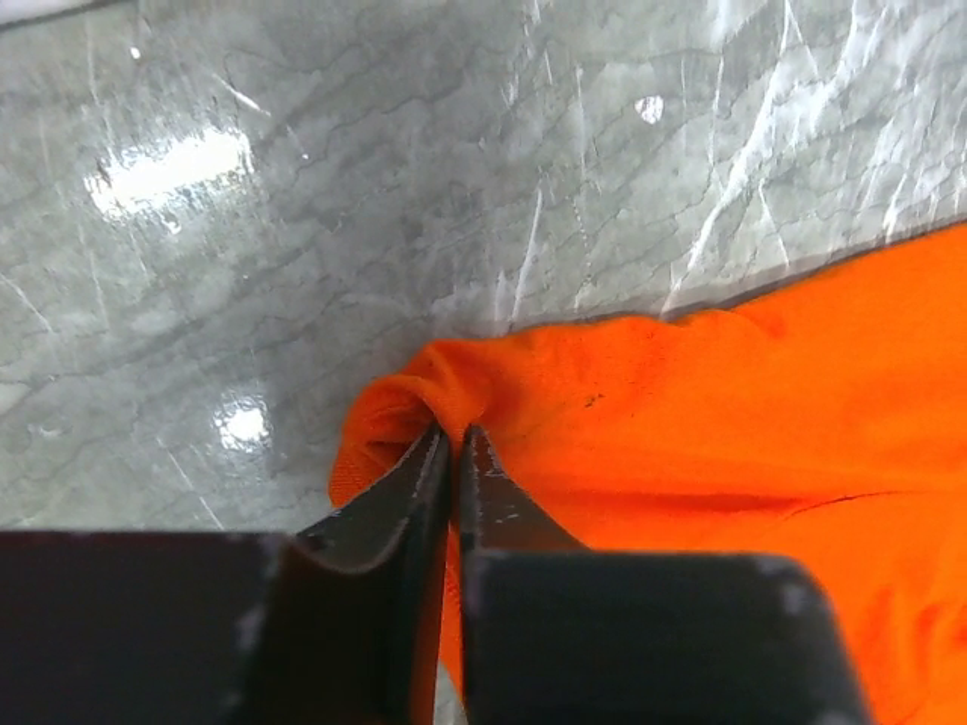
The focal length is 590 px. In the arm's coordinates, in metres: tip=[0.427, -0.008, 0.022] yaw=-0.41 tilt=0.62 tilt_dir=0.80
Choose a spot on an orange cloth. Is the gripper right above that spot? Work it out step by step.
Orange cloth: pixel (790, 423)
Where the gripper would land: (451, 423)
Offset right in the image ≈ 0.106 m
Offset up in the image ≈ -0.008 m
Image right, in the arm's axes = (cos(yaw), sin(yaw)) = (cos(-0.41), sin(-0.41)) = (0.917, -0.399)
Image up, in the arm's axes = (-sin(yaw), cos(yaw)) = (0.399, 0.917)
Move = offset right × image right + offset up × image up = 0.106 × (0.917, -0.399) + (-0.008) × (0.399, 0.917) = (0.094, -0.050) m
Goal = tip + move = (0.427, -0.008) + (0.094, -0.050) = (0.521, -0.058) m
Distance to move = √(0.094² + (-0.050)²) = 0.106 m
Lined up (within 0.02 m)? 0.106 ≥ 0.02, so no
